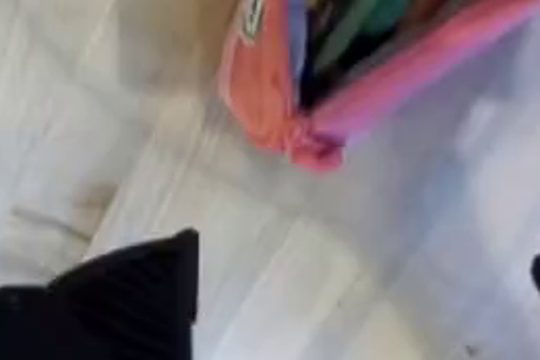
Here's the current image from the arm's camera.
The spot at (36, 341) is 0.268m above the table.
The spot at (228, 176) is 0.000m above the table.
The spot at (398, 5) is 0.038m above the table.
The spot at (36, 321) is 0.264m above the table.
